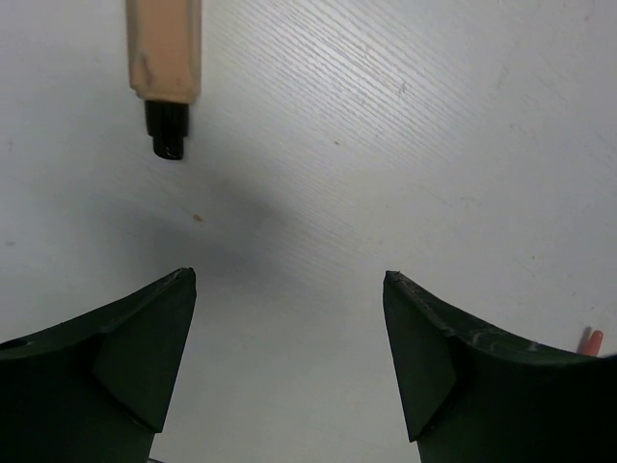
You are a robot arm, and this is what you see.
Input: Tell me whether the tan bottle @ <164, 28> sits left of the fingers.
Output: yes
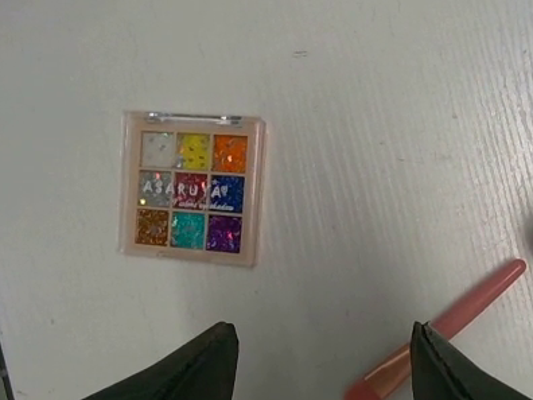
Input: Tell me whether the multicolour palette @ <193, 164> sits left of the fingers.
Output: yes
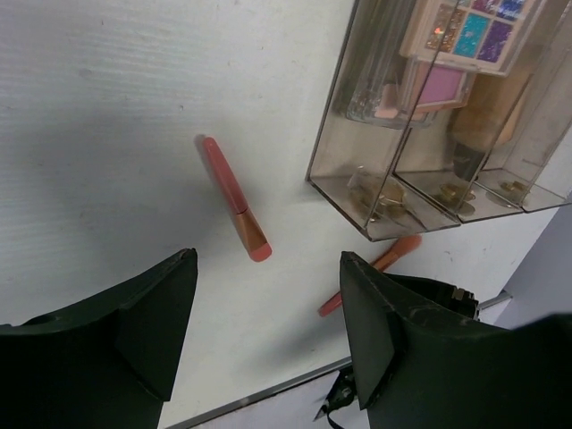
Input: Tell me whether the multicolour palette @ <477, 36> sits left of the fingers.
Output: no
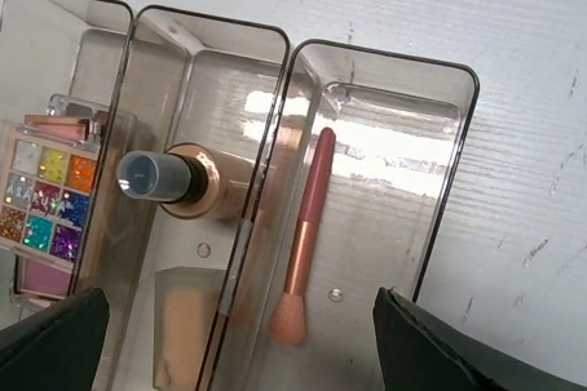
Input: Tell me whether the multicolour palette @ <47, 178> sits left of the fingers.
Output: yes
